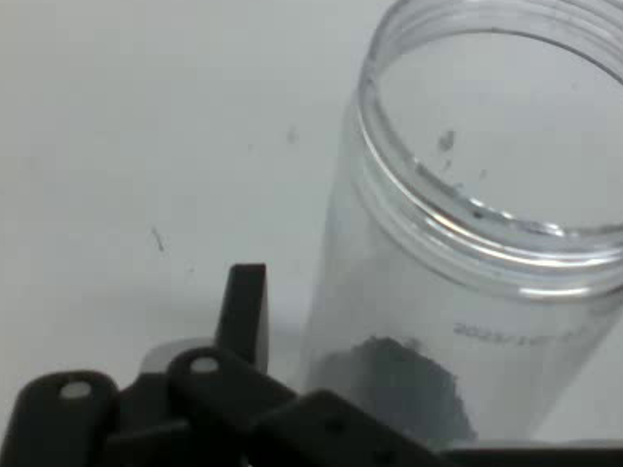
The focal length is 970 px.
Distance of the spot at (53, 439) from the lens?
12.1 cm
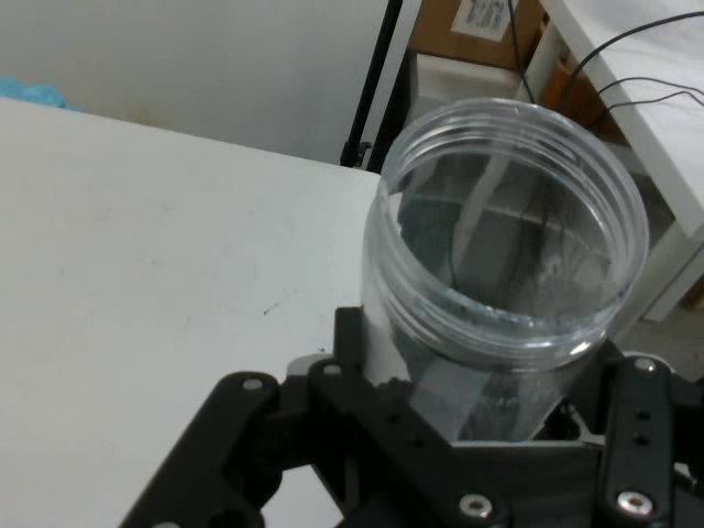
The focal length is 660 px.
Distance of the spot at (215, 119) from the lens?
125.1 cm
